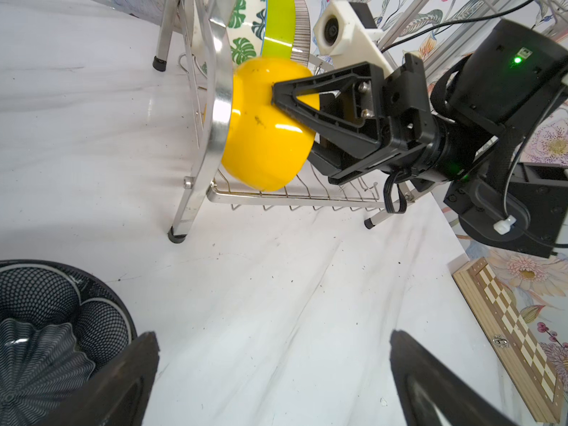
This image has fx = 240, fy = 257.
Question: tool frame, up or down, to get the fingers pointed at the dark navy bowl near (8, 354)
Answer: To aim directly at the dark navy bowl near (8, 354), the end effector must shift, in its own frame, down.

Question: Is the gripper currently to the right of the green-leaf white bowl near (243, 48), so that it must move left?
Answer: yes

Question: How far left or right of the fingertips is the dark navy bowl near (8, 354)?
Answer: My estimate is 15.2 cm left.

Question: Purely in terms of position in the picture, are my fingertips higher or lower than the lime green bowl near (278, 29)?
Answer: The fingertips are lower in the picture.

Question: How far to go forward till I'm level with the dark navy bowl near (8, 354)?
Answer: I'd say 3.0 cm.

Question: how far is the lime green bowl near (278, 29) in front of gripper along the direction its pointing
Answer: Close to 22.1 cm.

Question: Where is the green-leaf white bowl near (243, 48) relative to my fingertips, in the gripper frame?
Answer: It's 2.6 cm left, 11.2 cm up and 21.0 cm forward.

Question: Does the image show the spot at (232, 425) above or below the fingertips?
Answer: The spot at (232, 425) appears below the fingertips in the image.

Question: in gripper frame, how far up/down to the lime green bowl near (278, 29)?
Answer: The up/down move of the end effector in its own frame that lines it up with the lime green bowl near (278, 29) is 12.8 cm up.

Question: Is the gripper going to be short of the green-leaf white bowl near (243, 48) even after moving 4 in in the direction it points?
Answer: yes

